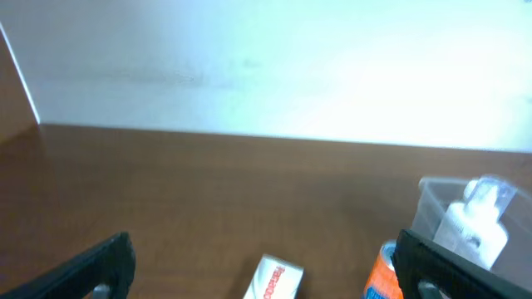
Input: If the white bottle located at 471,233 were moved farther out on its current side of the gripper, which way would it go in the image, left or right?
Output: right
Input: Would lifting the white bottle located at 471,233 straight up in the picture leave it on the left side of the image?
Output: no
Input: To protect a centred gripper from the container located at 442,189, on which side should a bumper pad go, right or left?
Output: right
